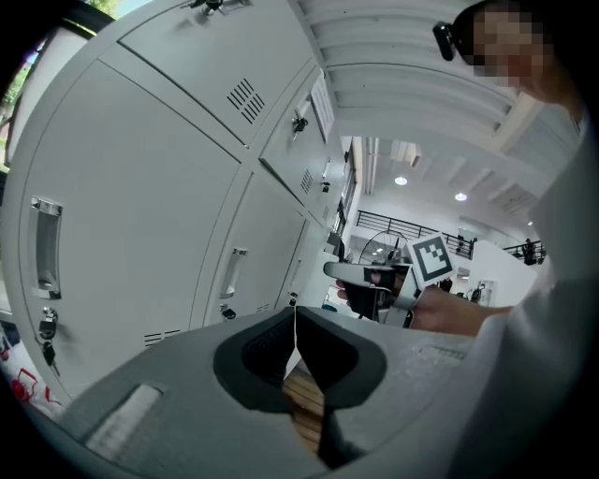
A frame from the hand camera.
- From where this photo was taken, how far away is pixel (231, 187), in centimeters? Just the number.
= 22.1
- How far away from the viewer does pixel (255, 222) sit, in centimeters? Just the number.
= 29.6
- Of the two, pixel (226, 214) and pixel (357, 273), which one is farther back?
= pixel (226, 214)
